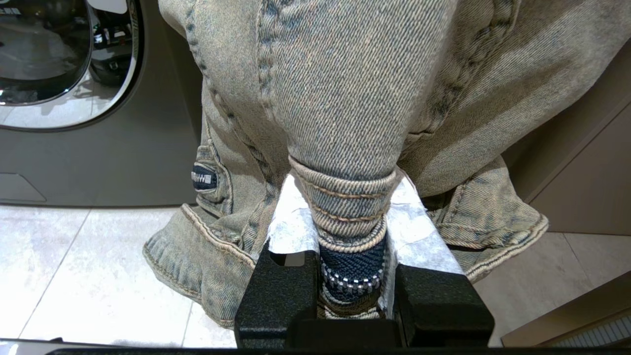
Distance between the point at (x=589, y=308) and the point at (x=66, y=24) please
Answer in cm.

Approximately 93.2 cm.

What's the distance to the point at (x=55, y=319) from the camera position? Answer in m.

Maybe 0.680 m.

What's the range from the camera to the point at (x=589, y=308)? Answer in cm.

I'd say 49.2 cm.

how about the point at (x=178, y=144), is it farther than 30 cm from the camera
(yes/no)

Yes

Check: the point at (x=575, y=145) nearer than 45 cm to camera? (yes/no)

No

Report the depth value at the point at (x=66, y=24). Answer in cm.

The point at (x=66, y=24) sits about 49.5 cm away.

